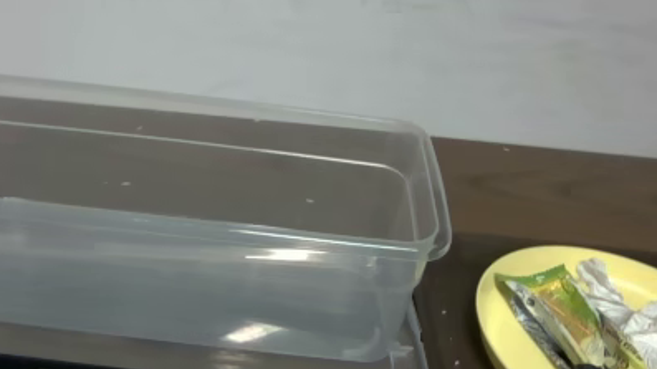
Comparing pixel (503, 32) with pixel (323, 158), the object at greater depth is pixel (503, 32).
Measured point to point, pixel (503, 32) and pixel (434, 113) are 0.110 m apart.
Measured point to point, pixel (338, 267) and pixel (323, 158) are 0.125 m apart.
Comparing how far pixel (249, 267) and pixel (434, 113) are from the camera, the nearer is pixel (249, 267).
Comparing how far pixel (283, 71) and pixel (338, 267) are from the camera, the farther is pixel (283, 71).
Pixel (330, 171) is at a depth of 0.377 m.
